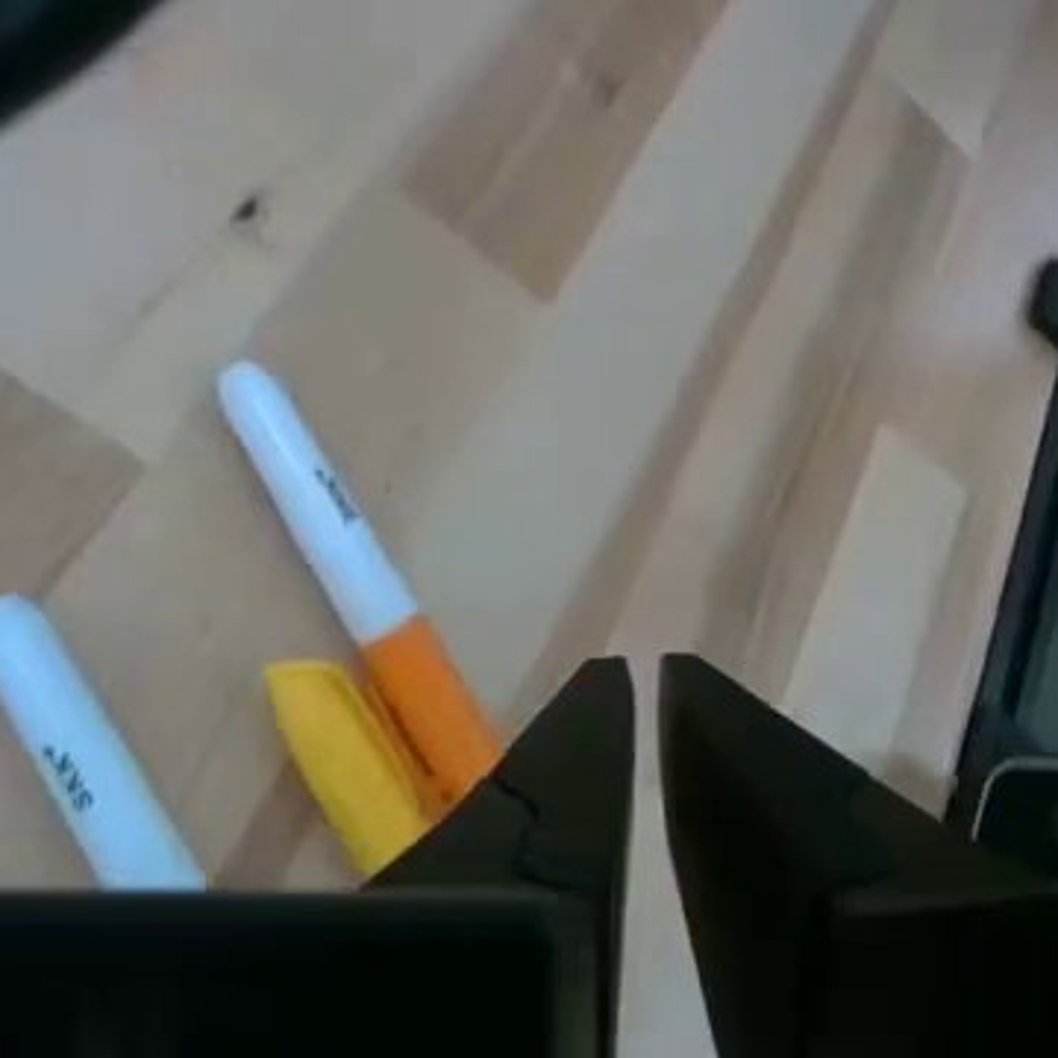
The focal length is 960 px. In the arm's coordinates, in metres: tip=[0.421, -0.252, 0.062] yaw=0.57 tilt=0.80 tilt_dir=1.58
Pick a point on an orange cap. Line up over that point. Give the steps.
Orange cap: at (427, 706)
Spot straight below the gripper: (460, 745)
Offset right in the image: about -0.007 m
Offset up in the image: about 0.006 m
Image right, in the arm's axes = (cos(yaw), sin(yaw)) = (cos(0.57), sin(0.57)) = (0.842, 0.540)
Image up, in the arm's axes = (-sin(yaw), cos(yaw)) = (-0.540, 0.842)
Move = offset right * image right + offset up * image up = -0.007 * (0.842, 0.540) + 0.006 * (-0.540, 0.842) = (-0.009, 0.001) m
Target = tip + move = (0.421, -0.252) + (-0.009, 0.001) = (0.412, -0.251) m
Length of the move = sqrt((-0.009)^2 + 0.001^2) = 0.009 m
Lined up before the move (within 0.02 m)? 0.009 < 0.02, so yes
